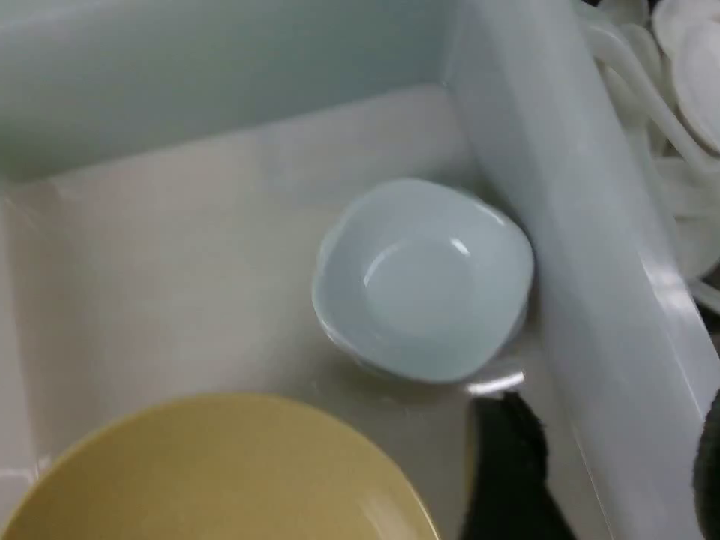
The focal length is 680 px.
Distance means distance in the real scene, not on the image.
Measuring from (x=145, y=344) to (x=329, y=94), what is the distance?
219mm

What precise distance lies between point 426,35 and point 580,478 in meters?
0.306

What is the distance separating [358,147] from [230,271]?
5.11 inches

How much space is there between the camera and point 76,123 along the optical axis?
1.464 feet

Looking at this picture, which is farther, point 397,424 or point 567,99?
point 397,424

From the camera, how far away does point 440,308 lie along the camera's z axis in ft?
1.444

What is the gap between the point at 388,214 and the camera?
446mm

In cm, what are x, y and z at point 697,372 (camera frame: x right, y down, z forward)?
(15.2, 4.6, 30.7)

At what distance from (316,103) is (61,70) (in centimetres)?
17.3

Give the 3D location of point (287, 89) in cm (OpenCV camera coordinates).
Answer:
(-5.0, -12.6, 47.3)

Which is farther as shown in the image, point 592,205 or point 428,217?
point 428,217

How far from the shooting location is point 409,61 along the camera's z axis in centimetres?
48.0

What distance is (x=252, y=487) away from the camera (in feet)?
1.211

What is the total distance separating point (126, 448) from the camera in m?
0.335

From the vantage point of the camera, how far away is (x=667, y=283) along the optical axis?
1.037ft

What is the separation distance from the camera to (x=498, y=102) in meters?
0.426

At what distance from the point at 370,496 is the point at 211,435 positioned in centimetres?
8.7

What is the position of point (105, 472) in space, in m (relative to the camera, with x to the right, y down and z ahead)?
(-0.126, 0.101, 0.335)

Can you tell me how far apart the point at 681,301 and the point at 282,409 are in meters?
0.196

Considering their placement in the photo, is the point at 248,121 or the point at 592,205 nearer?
the point at 592,205

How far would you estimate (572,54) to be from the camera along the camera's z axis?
1.157 ft
